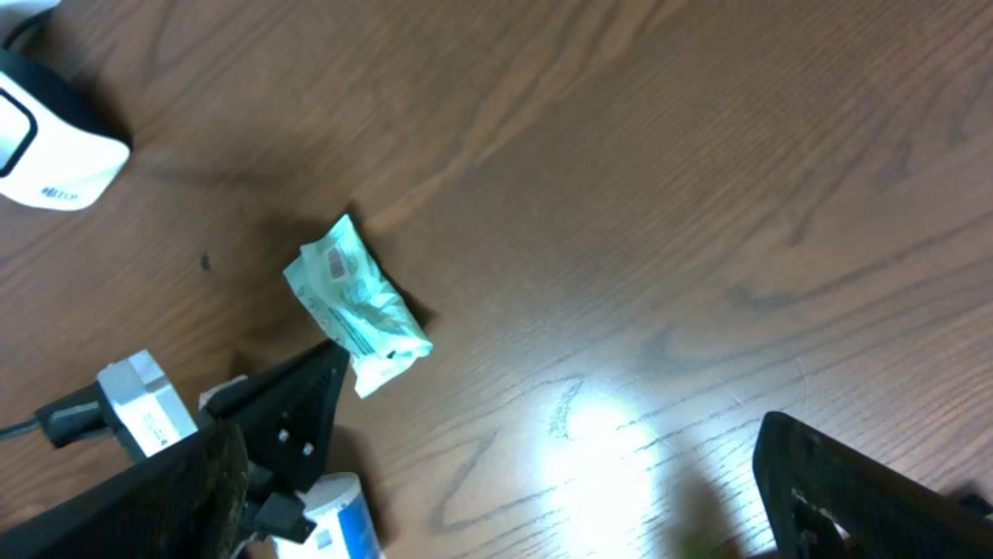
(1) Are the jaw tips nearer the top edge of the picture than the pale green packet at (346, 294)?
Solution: No.
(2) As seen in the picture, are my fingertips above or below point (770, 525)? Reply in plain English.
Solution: In the picture, the fingertips are above point (770, 525).
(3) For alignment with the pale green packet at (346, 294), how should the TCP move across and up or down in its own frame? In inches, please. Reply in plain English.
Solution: Go 4.6 inches left and 4.2 inches down.
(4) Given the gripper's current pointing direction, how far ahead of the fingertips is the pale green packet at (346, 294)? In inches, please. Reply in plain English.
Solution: It's 11.2 inches.
